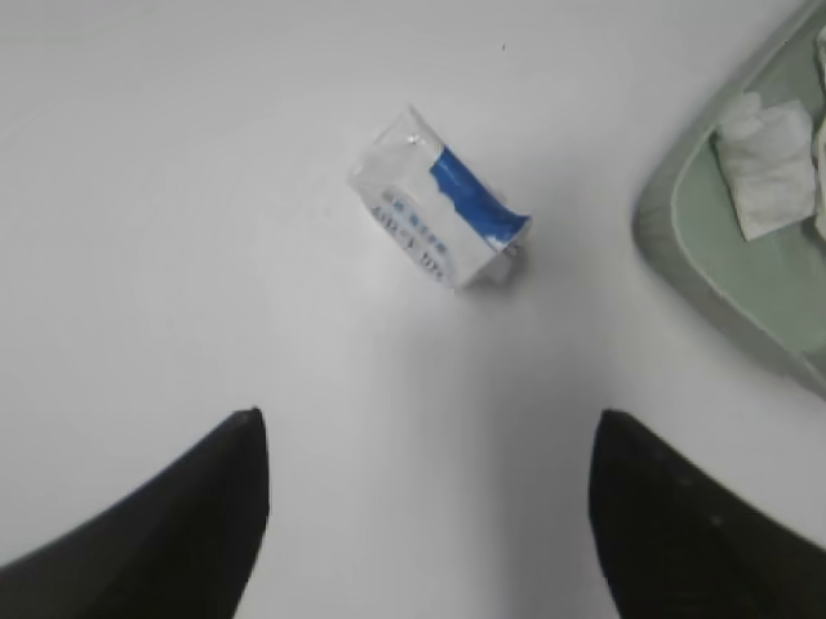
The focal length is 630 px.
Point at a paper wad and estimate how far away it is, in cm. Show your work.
Pixel: (764, 181)
Edge pixels: (747, 92), (792, 223)
Size in pixels = sqrt((792 - 747)^2 + (223 - 92)^2) = 139 px
Actual size: about 6.8 cm
Depth = focal length * actual size / size in pixels = 630 * 6.8 / 139 = 30.8 cm
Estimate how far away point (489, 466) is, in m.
0.340
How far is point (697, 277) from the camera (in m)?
0.250
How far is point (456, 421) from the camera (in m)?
0.341
